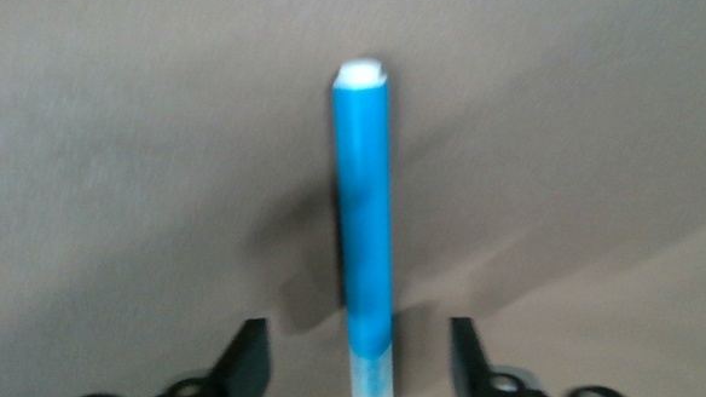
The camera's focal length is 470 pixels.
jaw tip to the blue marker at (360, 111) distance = 82 mm
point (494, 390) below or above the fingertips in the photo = below
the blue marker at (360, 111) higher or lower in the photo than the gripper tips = higher
